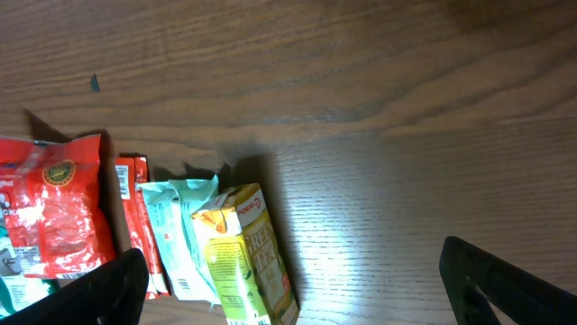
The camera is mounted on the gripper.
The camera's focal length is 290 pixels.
**Question:** What lateral offset separates the red snack packet at x=131, y=167 from the gripper's fingertips? Use a full sentence.
**Answer:** The lateral offset of the red snack packet at x=131, y=167 from the gripper fingertips is 15.0 cm to the left.

**Question:** Where is the pale green packet at x=175, y=198 left-right relative to the gripper fingers, and how far? Use a full sentence.
**Answer:** The left/right gap between the gripper fingers and the pale green packet at x=175, y=198 measures 9.6 cm to the left.

**Question:** How much does the wrist need to advance for the fingertips to be even with the package at x=237, y=239? Use a full sentence.
**Answer:** Ignoring sideways offset, the package at x=237, y=239 is ahead of the fingertips along the tool axis by 9.6 cm.

**Question:** left or right for the package at x=237, y=239
Use a full sentence.
**Answer:** With the gripper as reference, the package at x=237, y=239 sits to the left.

